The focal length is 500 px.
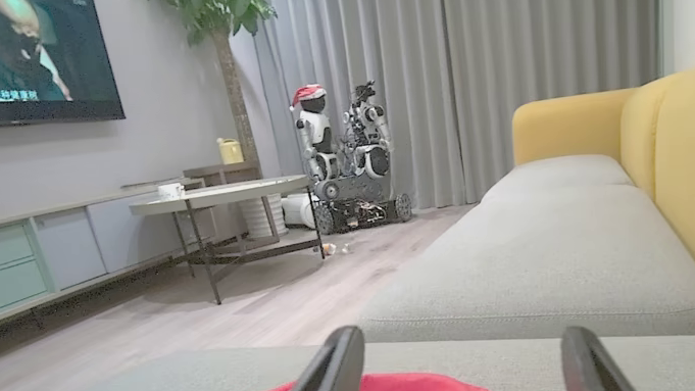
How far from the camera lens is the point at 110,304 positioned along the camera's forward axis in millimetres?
2610

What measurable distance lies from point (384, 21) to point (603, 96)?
6.138 feet

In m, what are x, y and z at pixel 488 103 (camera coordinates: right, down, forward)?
(1.032, -0.679, 3.778)

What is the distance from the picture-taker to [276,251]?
277.5 cm

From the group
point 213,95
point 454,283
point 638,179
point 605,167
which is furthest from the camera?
point 213,95

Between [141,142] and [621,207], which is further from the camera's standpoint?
[141,142]

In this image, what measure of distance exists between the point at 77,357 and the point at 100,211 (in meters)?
0.827

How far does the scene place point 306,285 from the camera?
7.694ft

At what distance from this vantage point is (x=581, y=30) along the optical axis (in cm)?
344.7

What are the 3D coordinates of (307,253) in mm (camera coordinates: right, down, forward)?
(-226, 338, 3008)

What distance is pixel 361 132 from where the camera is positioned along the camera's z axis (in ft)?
12.523

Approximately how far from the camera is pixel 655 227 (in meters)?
0.939

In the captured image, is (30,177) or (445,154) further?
(445,154)

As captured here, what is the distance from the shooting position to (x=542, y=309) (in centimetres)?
64.9

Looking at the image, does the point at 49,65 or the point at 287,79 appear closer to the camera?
the point at 49,65

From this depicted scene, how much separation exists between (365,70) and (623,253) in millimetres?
3538

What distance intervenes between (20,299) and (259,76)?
107.39 inches

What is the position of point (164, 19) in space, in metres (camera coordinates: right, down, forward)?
(-1.089, -1.049, 3.655)

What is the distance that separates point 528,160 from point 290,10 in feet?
7.667

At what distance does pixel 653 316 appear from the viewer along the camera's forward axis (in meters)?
0.583

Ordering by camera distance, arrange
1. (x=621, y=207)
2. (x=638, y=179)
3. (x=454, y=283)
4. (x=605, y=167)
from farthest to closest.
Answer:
(x=605, y=167)
(x=638, y=179)
(x=621, y=207)
(x=454, y=283)

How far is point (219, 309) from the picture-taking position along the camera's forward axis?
2190mm

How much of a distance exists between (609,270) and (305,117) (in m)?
3.482
